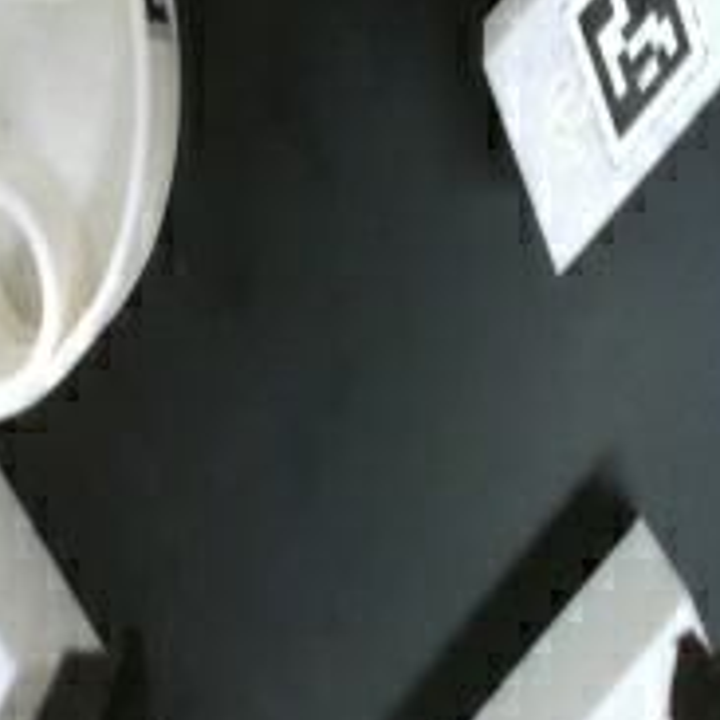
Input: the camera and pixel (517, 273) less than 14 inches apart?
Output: Yes.
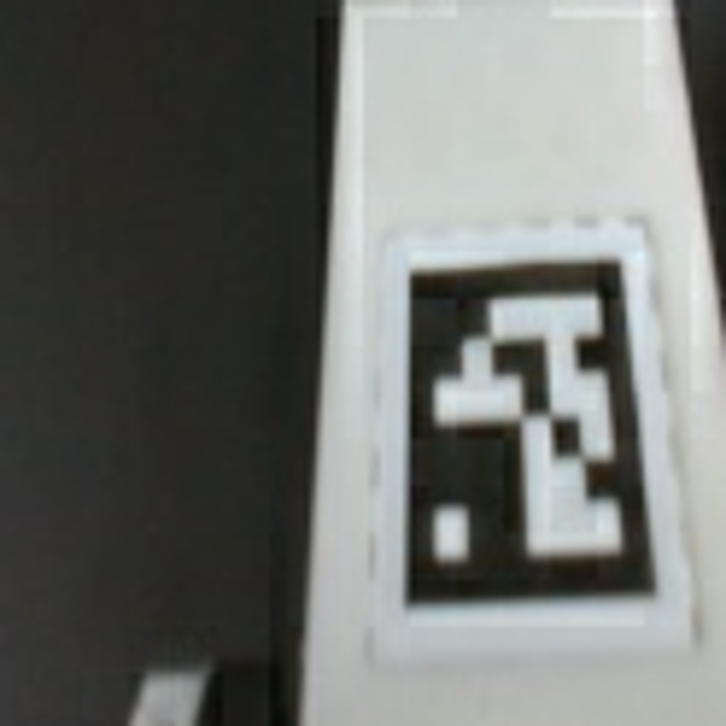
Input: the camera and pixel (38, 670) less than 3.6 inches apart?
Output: No.
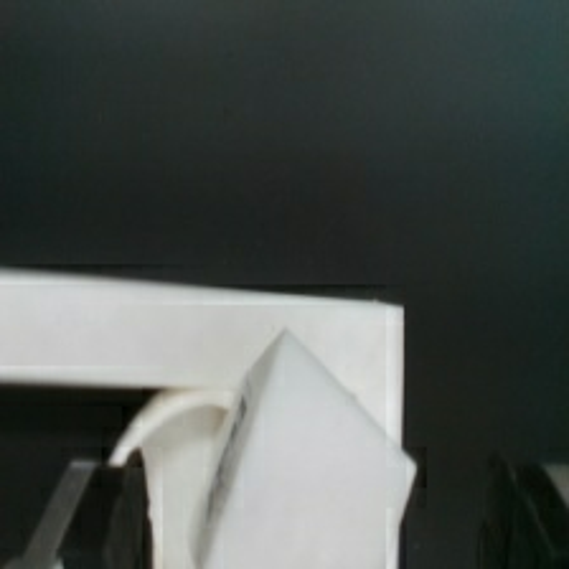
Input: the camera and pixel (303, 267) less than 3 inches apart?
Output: No.
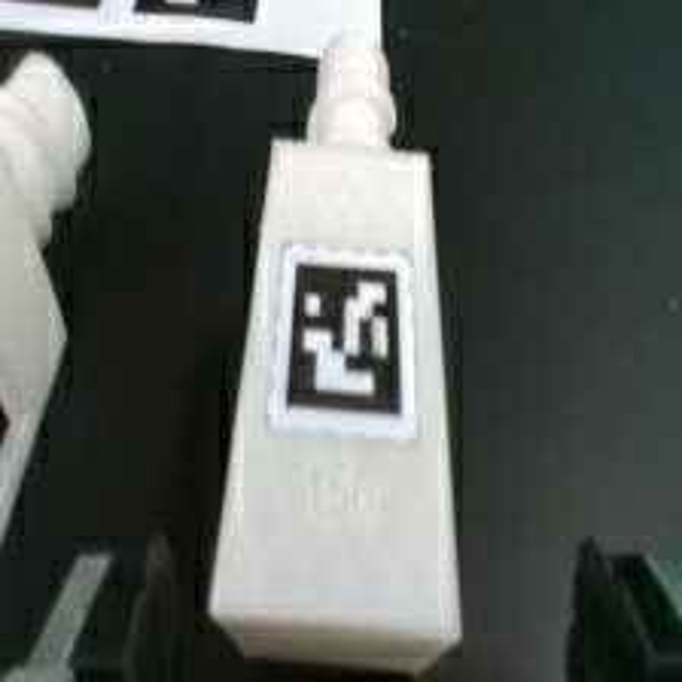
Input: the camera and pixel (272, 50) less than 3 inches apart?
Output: No.
